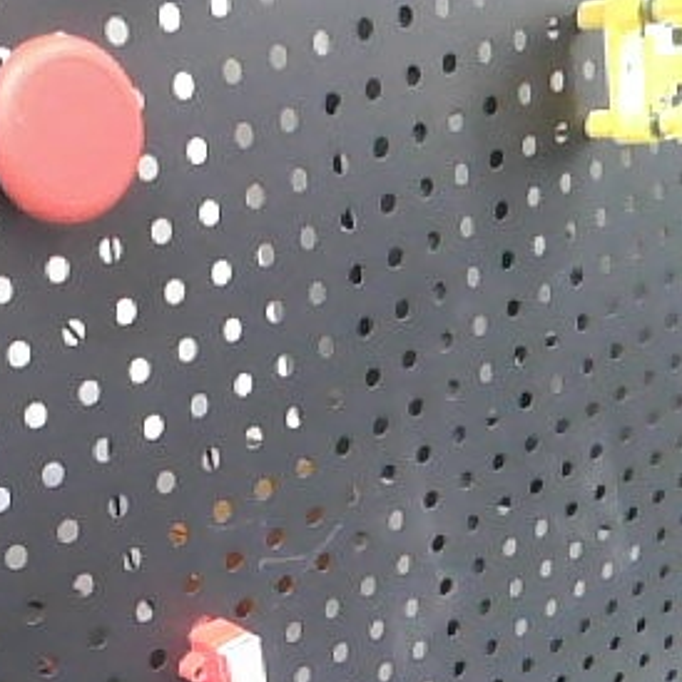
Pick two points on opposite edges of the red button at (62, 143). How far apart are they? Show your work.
Real span ≈ 3.7 cm
Edge pixels: (62, 36), (62, 222)
Apparent span = 222 − 36 = 186 px
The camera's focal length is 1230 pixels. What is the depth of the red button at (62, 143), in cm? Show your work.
Depth = focal length × real span / apparent span = 1230 × 3.7 / 186 = 24.5 cm
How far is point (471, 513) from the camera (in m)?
0.40
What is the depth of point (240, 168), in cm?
31.7
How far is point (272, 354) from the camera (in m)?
0.33
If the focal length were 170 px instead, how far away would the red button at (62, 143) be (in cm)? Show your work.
Depth = focal length × real span / apparent span = 170 × 3.7 / 186 = 3.4 cm
